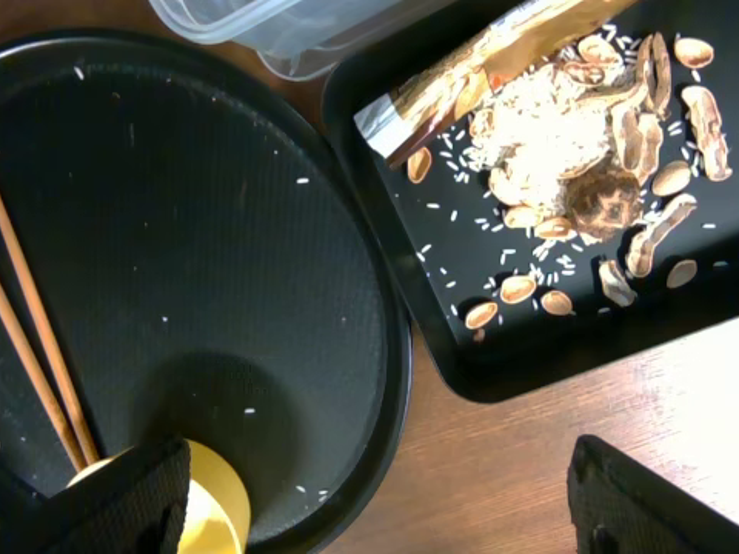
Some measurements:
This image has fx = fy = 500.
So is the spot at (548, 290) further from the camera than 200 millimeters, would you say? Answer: yes
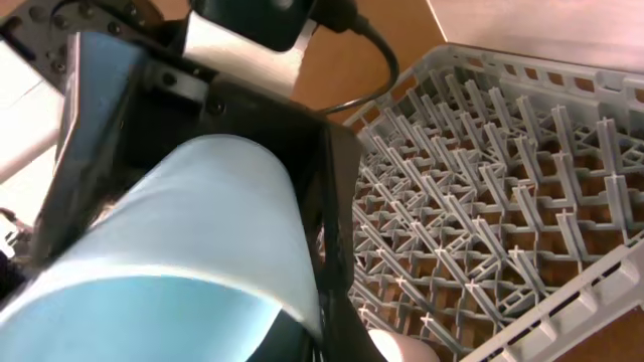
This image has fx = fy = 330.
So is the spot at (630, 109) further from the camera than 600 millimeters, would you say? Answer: no
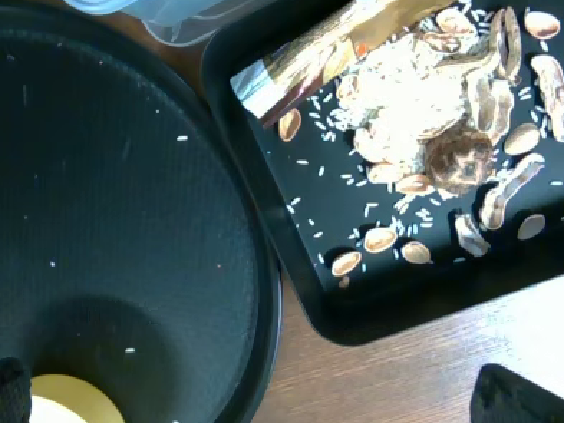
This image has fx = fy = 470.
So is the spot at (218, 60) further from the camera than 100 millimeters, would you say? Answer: yes
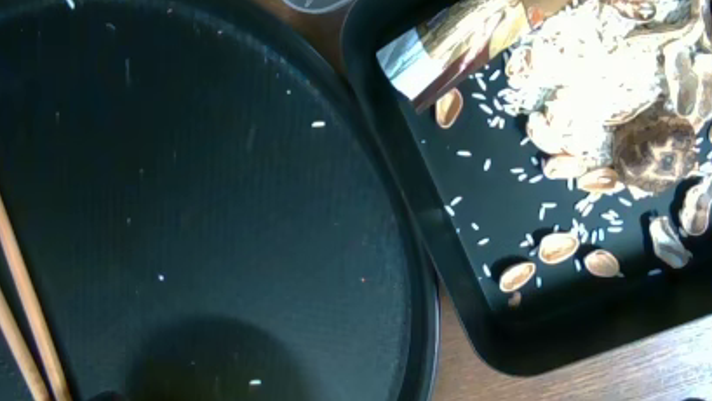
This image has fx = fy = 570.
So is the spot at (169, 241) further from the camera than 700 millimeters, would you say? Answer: no
